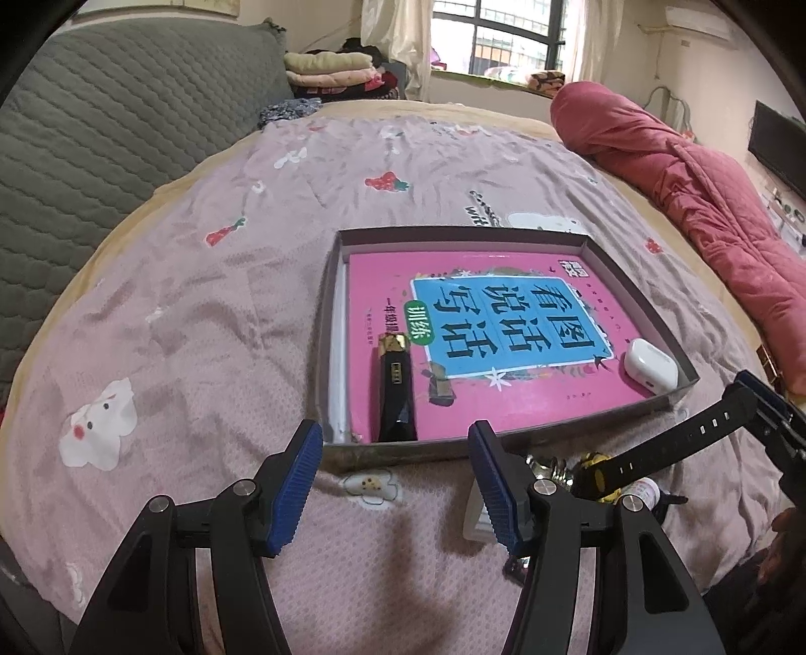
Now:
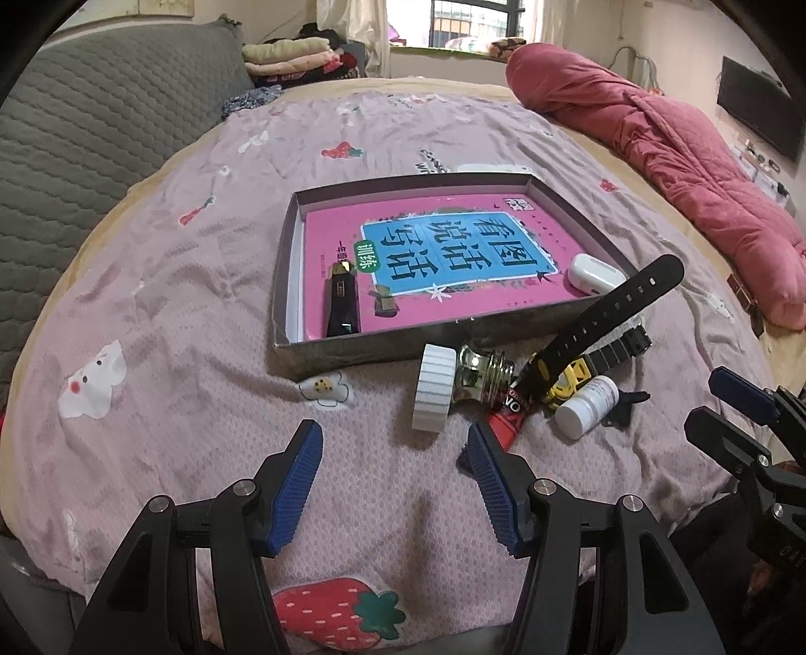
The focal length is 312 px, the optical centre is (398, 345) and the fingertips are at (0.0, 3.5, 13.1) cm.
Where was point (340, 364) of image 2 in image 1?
[391, 463]
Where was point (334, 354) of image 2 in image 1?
[387, 455]
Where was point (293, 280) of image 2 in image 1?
[336, 344]
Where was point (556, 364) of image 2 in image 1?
[615, 480]
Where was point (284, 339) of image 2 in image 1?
[330, 431]
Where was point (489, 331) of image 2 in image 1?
[547, 433]
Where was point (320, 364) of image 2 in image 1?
[368, 461]
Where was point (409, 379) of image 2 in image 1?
[460, 479]
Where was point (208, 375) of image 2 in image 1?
[235, 453]
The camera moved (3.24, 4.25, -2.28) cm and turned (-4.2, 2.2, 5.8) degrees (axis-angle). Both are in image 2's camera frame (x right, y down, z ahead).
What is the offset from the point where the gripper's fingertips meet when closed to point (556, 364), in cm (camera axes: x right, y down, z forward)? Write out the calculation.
In image 1: (615, 480)
Lens distortion: too large to triangulate
Estimated depth: about 16.4 cm
Right of the camera: about 9.2 cm
Down from the camera: about 1.1 cm
From the fingertips = (right, down, depth) - fingertips = (9.2, 1.1, 16.4) - (0.0, 3.5, 13.1) = (9.2, -2.4, 3.3) cm
Between the fingers? no
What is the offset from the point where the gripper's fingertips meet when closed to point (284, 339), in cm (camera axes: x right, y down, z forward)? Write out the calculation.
In image 1: (330, 431)
Lens distortion: small
Without the rotation = (330, 431) rotated by (4.2, -2.2, -5.8) degrees = (327, 414)
Disparity in y = 414 - 339 = 75 px
Pixels from centre = 414 - 345 = 69 px
Depth = (focal length * move down - pixels from centre * move ahead) / disparity = (312 * 4.25 - 69 * (-2.28)) / 75 = (1326 - (-157.32)) / 75 = 1483.32 / 75 = 19.8 cm
Right of the camera: about -7.6 cm
Down from the camera: about -0.4 cm
From the fingertips = (right, down, depth) - fingertips = (-7.6, -0.4, 19.8) - (0.0, 3.5, 13.1) = (-7.6, -3.9, 6.7) cm
Between the fingers? no
